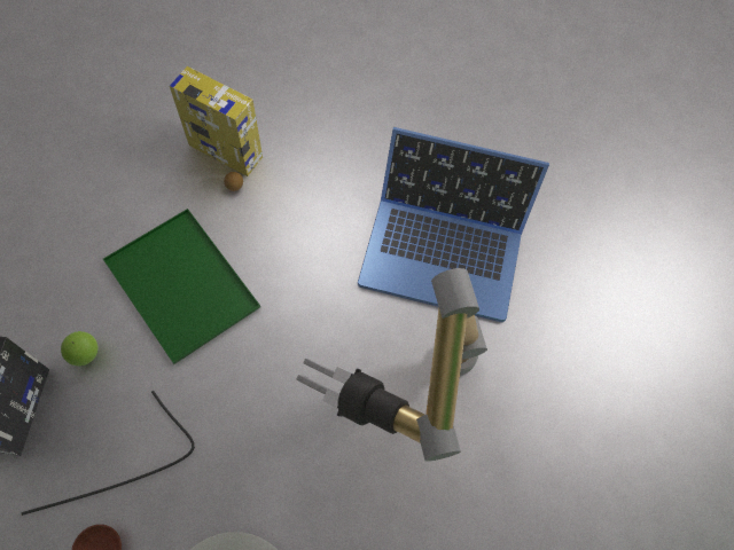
Can you tell how far pixel (118,544) is from the camera (metres)? A rough figure will do.

1.2 m.

How far back from the lens is the laptop @ (450,219) (metres)? A rough figure will do.

1.5 m.

distance camera the box @ (218,120)
Measure in metres. A rough figure will do.

1.4 m.

How far away does the tray @ (181,285) sit from the point where this was shot (metres)? A rough figure will do.

1.4 m.

Determine whether pixel (293,261) is positioned at a distance of less than 3 m from the camera. Return a boolean.

True

how much behind pixel (406,413) is pixel (149,232)
Measure in metres. A rough figure will do.

0.4 m.

